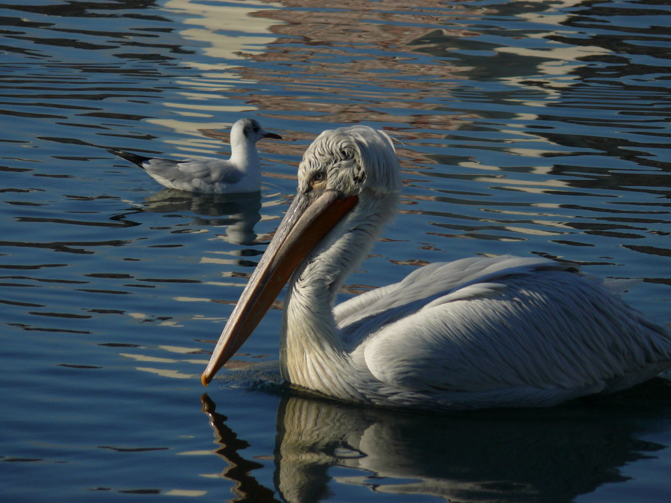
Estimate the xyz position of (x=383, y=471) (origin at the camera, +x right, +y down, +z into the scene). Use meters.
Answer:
(0.17, 0.76, 6.53)

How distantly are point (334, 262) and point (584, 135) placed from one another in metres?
9.89

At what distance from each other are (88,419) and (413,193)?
7.10 meters

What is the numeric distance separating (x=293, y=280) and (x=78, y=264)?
3.20 metres

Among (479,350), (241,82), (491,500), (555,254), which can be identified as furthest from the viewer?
(241,82)

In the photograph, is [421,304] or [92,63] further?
[92,63]

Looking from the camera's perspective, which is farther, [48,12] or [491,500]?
[48,12]

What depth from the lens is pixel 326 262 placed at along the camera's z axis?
7738mm

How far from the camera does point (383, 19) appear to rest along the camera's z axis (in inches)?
1196

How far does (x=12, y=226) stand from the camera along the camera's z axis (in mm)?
12016

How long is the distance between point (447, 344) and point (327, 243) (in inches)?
34.2

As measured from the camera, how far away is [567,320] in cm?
775

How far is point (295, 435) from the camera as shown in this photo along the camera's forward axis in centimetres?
710

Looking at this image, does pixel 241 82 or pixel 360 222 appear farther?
pixel 241 82

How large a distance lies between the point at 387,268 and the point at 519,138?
21.0ft

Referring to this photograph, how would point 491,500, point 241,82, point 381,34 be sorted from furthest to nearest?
point 381,34 → point 241,82 → point 491,500

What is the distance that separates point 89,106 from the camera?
1909 cm

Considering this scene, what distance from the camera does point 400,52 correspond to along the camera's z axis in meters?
26.3

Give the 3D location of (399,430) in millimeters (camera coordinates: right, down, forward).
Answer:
(244, 683, 7211)

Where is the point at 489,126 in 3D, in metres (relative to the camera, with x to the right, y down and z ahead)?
(1.45, -1.18, 17.91)

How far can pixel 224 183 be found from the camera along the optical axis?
14672 millimetres

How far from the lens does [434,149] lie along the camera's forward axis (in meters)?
16.6

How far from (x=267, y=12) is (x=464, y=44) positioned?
5292 mm
